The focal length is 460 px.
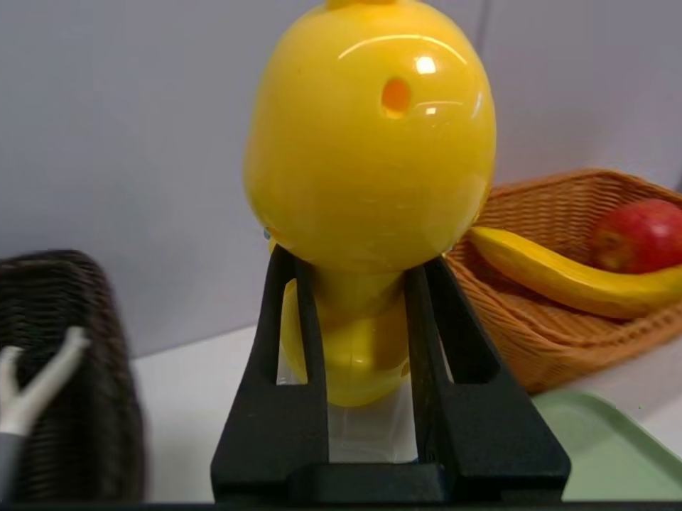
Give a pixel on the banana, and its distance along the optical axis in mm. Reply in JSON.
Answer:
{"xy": [576, 284], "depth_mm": 393}

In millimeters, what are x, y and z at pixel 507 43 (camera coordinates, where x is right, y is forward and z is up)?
(131, 365, 167)

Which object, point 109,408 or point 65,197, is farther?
point 65,197

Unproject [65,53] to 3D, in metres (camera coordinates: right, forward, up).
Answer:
(-0.141, 0.226, 0.103)

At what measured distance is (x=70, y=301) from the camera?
26.7 cm

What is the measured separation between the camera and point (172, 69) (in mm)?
254

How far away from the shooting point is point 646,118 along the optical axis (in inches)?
20.52

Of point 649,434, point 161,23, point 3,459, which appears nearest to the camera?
point 3,459

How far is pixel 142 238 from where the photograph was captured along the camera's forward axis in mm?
295

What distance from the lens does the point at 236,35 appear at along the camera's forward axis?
263 mm

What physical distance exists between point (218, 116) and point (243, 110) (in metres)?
0.016

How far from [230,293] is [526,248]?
0.829 ft

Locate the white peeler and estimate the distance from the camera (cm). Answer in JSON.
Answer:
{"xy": [18, 404], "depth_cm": 22.7}

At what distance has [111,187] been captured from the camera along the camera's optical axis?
0.885 ft

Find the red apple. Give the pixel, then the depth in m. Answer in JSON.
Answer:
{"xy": [644, 235], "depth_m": 0.395}

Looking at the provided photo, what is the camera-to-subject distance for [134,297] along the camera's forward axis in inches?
12.36

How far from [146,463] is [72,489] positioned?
11.8 cm

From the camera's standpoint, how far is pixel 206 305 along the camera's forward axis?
34.7 cm

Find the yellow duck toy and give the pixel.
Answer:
(371, 135)

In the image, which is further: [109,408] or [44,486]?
[44,486]

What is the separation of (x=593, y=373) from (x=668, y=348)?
8.4 cm
